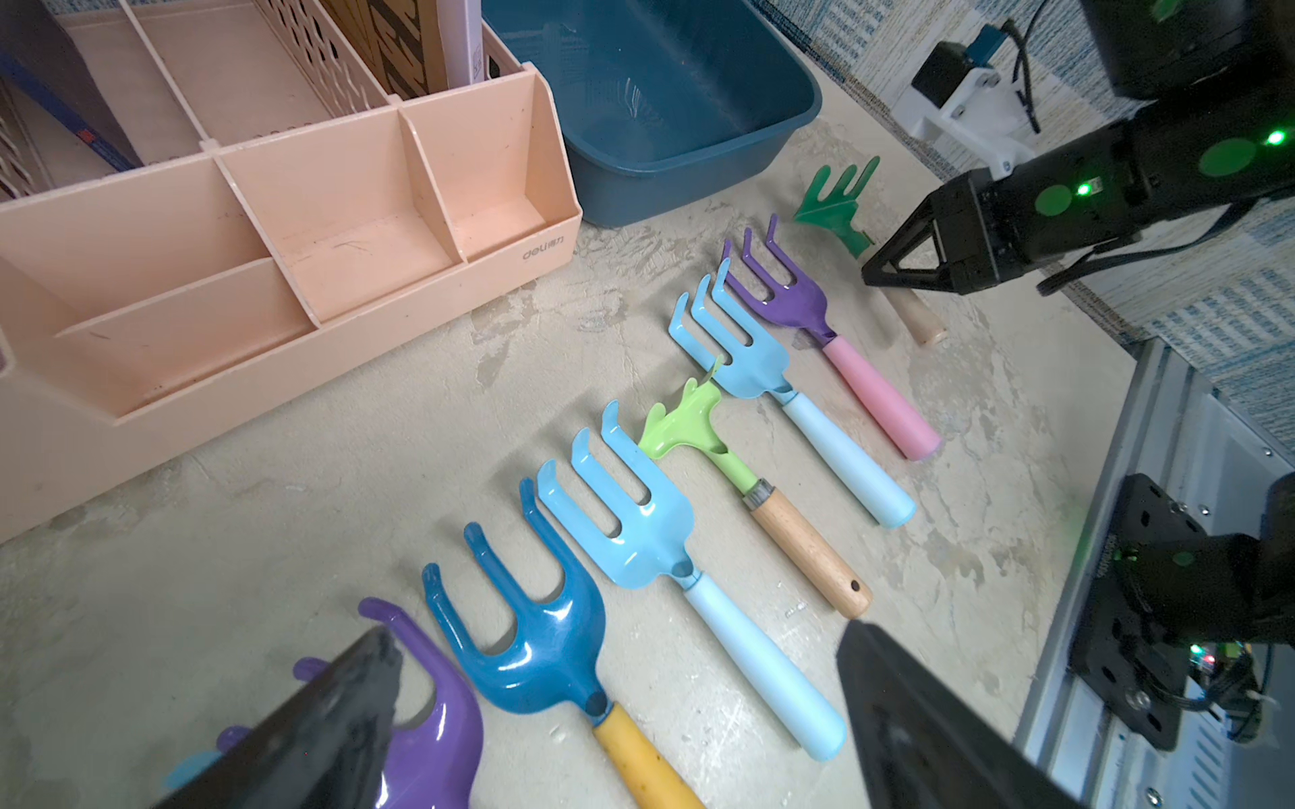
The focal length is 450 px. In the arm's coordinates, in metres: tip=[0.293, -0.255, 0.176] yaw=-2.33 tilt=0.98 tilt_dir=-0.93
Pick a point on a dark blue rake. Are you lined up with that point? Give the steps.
Dark blue rake: pixel (532, 630)
Going straight down, the gripper lands at: (553, 648)
Error right in the image: about -0.010 m
Error up in the image: about 0.008 m
Image right, in the arm's axes = (cos(yaw), sin(yaw)) = (cos(-2.33), sin(-2.33)) = (-0.688, -0.725)
Image up, in the arm's axes = (-sin(yaw), cos(yaw)) = (0.725, -0.688)
Move = error right * image right + error up * image up = -0.010 * (-0.688, -0.725) + 0.008 * (0.725, -0.688) = (0.013, 0.002) m
New position = tip + move = (0.293, -0.255) + (0.013, 0.002) = (0.306, -0.253) m
Distance to move = sqrt(0.013^2 + 0.002^2) = 0.013 m
Lined up (within 0.02 m)? 0.013 < 0.02, so yes
